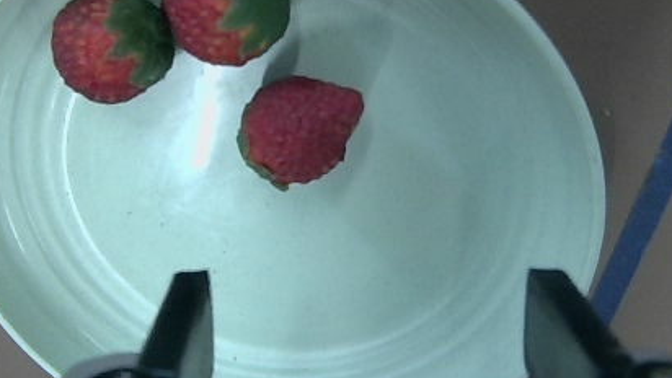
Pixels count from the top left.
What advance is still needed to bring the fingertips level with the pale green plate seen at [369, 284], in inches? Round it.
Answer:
Around 4 in.
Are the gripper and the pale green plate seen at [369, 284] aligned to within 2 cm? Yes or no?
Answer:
No.
